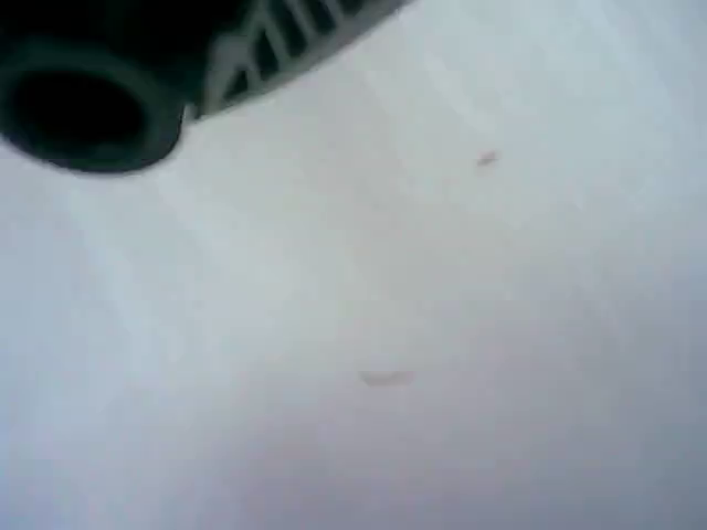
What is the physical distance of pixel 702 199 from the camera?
7.62 inches

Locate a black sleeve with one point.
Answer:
(88,105)
